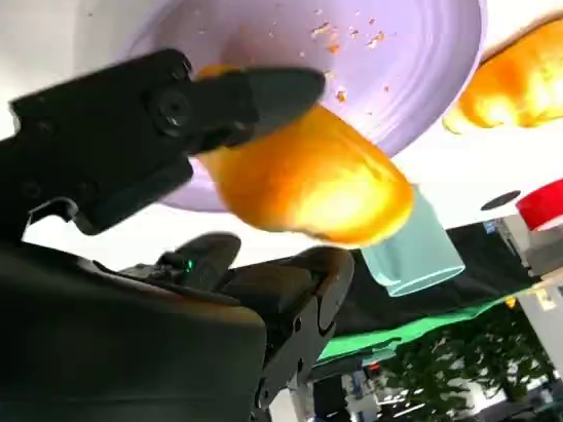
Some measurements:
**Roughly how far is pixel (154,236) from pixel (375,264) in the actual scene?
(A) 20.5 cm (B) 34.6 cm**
A

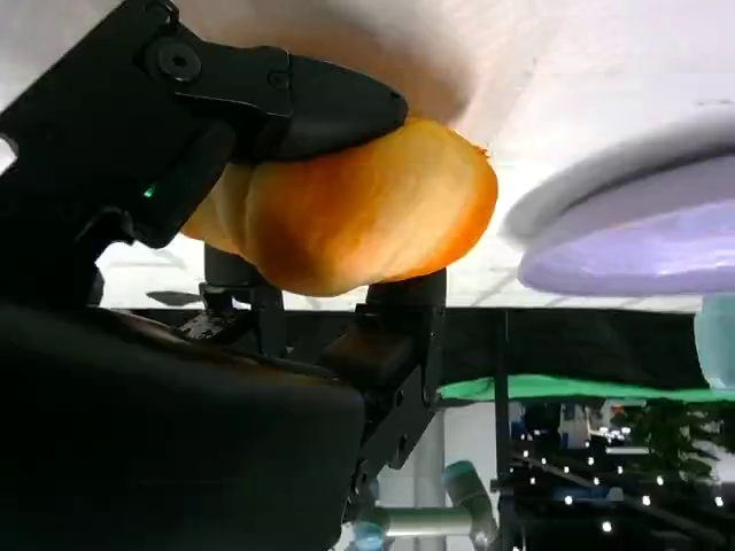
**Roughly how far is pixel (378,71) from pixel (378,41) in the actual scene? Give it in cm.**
1.2 cm

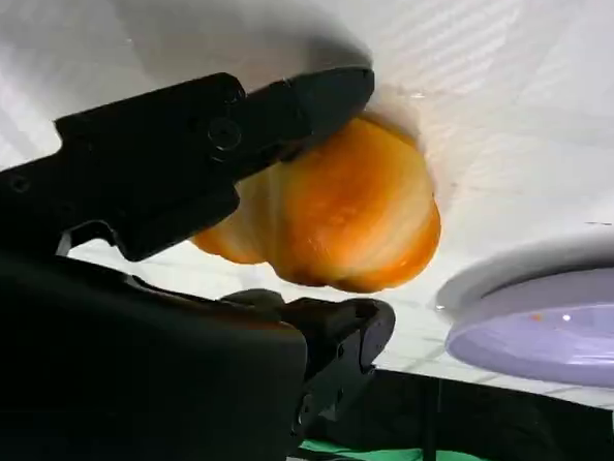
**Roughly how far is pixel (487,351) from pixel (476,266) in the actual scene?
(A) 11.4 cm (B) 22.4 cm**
A

